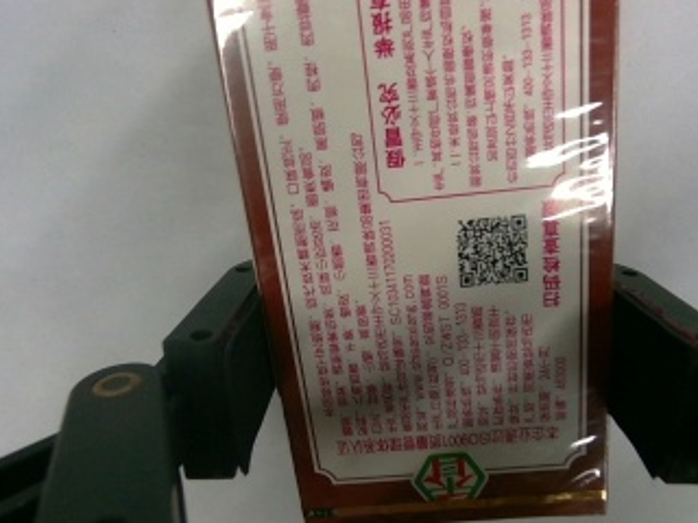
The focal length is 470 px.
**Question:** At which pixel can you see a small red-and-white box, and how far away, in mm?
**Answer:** (435,251), 69 mm

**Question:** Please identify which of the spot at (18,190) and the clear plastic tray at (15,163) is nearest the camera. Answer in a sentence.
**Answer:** I can't see the clear plastic tray here.

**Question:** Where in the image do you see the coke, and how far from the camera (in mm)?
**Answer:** No coke in view, so I can't say.

